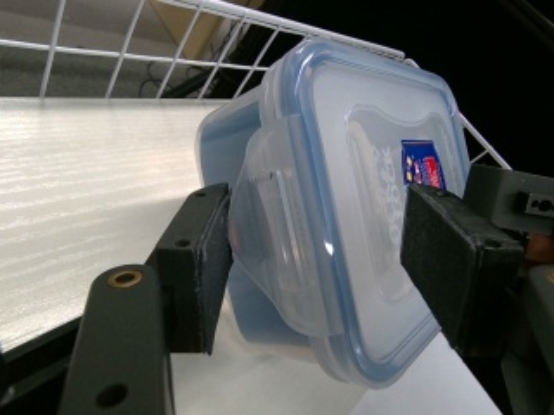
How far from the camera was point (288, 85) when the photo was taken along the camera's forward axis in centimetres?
9.6

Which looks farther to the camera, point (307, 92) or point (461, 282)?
point (307, 92)

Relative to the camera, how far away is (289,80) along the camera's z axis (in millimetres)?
96

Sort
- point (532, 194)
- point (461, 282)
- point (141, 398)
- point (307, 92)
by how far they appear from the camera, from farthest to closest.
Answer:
point (532, 194) → point (307, 92) → point (461, 282) → point (141, 398)

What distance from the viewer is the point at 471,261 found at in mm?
65

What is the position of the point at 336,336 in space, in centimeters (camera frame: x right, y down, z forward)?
(1.6, 3.5, 10.2)

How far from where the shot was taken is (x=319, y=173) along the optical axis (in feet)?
0.312

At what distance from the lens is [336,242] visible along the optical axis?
9.7 cm

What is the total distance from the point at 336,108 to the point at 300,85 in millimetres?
17

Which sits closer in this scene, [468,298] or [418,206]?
[468,298]

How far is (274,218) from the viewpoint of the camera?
99 millimetres

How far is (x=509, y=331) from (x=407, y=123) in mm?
109

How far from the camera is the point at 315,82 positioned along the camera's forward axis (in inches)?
4.01

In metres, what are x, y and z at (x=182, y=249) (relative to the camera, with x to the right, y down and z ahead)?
(-0.018, 0.008, 0.071)

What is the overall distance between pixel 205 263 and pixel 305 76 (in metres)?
0.055

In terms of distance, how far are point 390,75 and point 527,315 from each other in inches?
4.25

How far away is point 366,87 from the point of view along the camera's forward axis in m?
0.126

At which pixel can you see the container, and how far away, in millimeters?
[328, 215], 95 millimeters
